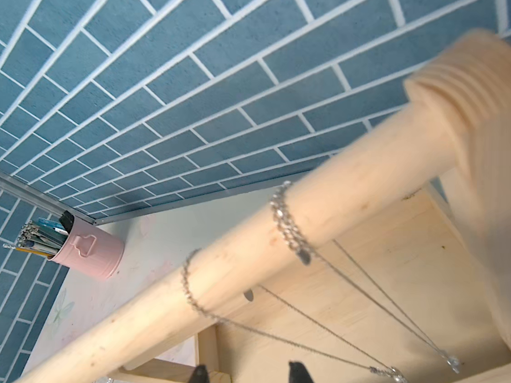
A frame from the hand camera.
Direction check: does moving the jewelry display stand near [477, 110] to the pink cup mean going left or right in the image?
Left.
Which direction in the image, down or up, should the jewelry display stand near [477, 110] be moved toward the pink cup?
Down.
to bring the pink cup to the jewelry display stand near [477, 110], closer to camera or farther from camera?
Closer.
